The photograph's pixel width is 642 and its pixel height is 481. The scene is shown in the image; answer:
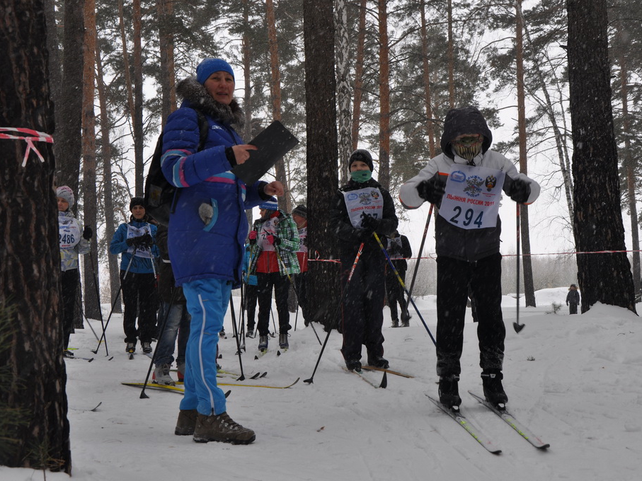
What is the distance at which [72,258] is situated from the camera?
7.26m

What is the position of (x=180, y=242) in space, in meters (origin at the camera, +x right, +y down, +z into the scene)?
(-0.79, 0.01, 3.27)

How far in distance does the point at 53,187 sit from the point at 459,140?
8.88 feet

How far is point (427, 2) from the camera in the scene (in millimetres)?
17641

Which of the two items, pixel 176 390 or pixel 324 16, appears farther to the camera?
pixel 324 16

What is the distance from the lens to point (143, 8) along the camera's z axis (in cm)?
1792

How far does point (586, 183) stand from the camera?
714 centimetres

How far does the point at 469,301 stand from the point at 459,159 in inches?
740

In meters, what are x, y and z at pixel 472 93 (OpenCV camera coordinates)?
(5.63, -5.49, 21.54)

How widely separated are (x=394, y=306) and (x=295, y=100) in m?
13.5

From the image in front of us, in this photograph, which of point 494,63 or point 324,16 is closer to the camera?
point 324,16

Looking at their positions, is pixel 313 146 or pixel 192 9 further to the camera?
pixel 192 9

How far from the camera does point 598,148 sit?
7.11 m

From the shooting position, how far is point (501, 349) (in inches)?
157

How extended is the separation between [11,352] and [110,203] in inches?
922

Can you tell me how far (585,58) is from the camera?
721 centimetres

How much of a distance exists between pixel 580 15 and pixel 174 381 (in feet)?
21.2

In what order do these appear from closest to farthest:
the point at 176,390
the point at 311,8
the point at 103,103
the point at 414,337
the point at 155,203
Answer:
the point at 155,203 < the point at 176,390 < the point at 414,337 < the point at 311,8 < the point at 103,103

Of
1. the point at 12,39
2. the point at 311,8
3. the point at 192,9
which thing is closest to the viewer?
the point at 12,39

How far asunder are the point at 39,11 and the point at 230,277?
1613 mm

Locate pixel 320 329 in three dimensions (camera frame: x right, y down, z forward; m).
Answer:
(-0.01, 1.20, 7.78)

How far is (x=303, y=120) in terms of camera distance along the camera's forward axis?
2440 centimetres

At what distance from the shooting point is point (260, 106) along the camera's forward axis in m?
24.5
